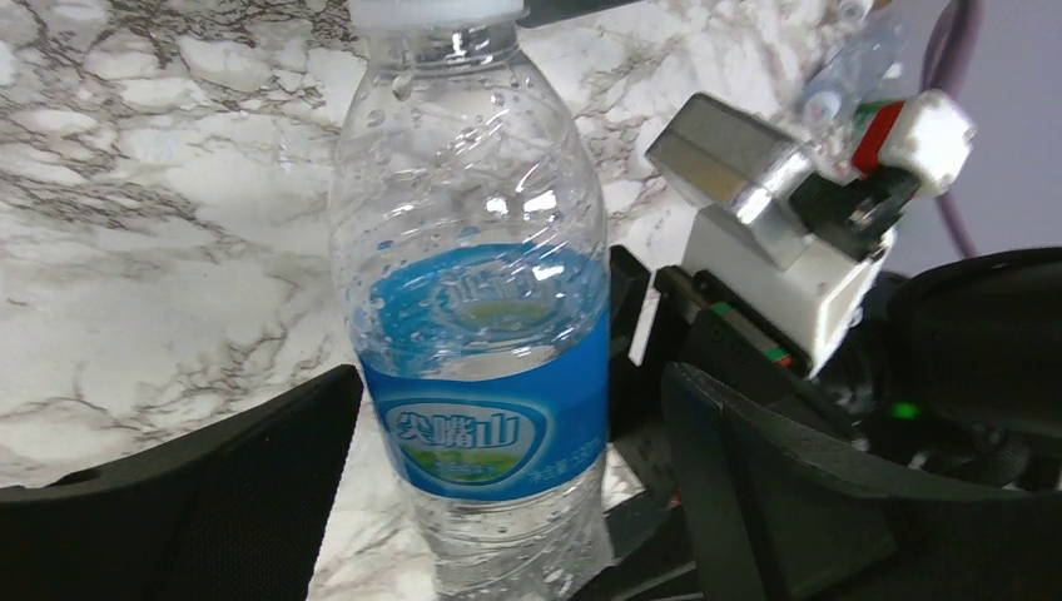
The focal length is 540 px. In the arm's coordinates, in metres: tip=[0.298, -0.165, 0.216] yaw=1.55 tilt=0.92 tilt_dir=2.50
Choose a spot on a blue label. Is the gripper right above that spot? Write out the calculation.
Blue label: pixel (492, 438)
Going straight down, the gripper lands at: (509, 374)
Offset right in the image: about -0.020 m
Offset up in the image: about -0.005 m
Image right, in the arm's axes = (cos(yaw), sin(yaw)) = (cos(1.55), sin(1.55)) = (0.021, 1.000)
Image up, in the arm's axes = (-sin(yaw), cos(yaw)) = (-1.000, 0.021)
Move = offset right * image right + offset up * image up = -0.020 * (0.021, 1.000) + (-0.005) * (-1.000, 0.021) = (0.005, -0.020) m
New position = tip + move = (0.298, -0.165) + (0.005, -0.020) = (0.303, -0.185) m
Distance to move = sqrt(0.005^2 + (-0.020)^2) = 0.021 m
Lined up (within 0.02 m)? 0.021 >= 0.02, so no
